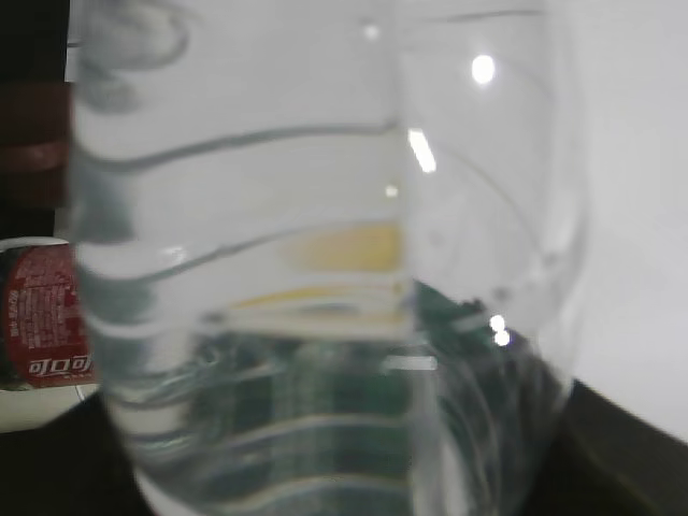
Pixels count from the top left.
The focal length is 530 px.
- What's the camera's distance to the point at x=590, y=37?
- 40.7 cm
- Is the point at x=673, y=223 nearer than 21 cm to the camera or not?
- no
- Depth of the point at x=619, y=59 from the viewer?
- 40.5 cm
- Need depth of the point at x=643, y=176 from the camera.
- 40.4 cm
